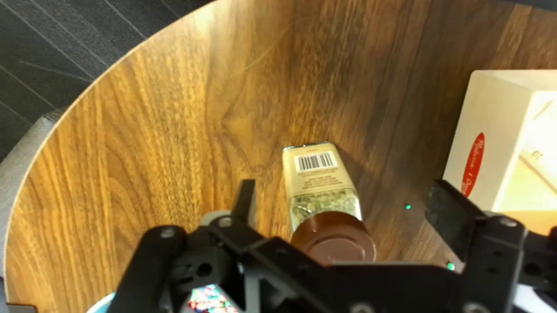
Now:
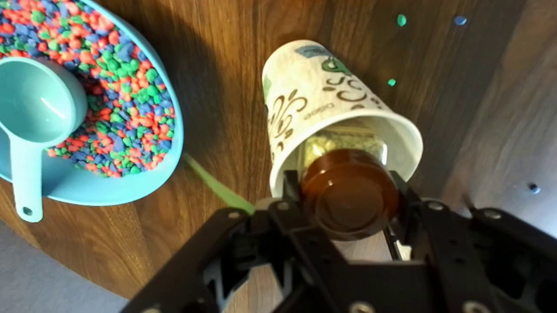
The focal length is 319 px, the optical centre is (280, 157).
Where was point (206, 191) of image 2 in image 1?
out of view
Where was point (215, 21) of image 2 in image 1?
hidden
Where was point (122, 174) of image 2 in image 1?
out of view
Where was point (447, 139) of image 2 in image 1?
out of view
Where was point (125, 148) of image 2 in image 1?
out of view
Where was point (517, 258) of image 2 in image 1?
on the gripper
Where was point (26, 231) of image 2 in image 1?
out of view
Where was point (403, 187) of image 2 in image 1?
on the gripper
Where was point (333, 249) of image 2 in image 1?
on the gripper
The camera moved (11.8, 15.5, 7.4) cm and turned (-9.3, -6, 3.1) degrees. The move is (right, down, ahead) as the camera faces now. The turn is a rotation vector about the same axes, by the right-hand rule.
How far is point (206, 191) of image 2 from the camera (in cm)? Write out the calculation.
Same point in image 1: out of view, so can't triangulate
Estimated depth ≈ 35.0 cm
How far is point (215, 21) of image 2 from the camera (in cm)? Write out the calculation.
Same point in image 1: hidden, so can't triangulate
Estimated depth ≈ 24.6 cm
